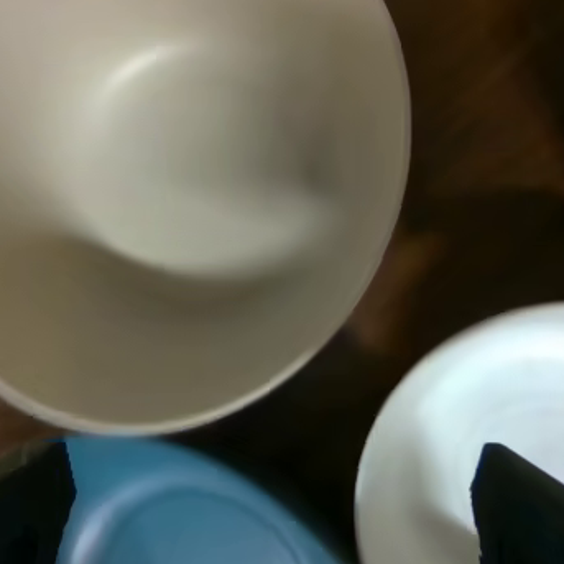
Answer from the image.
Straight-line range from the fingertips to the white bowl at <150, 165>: 0.156 meters.
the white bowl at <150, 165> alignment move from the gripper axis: Left: 0.048 meters / up: 0.027 meters.
